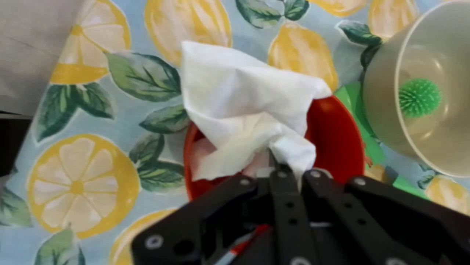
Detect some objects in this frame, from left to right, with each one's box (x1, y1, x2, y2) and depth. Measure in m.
- beige plastic cup: [363, 1, 470, 177], 0.267 m
- green spiky ball: [398, 78, 441, 118], 0.250 m

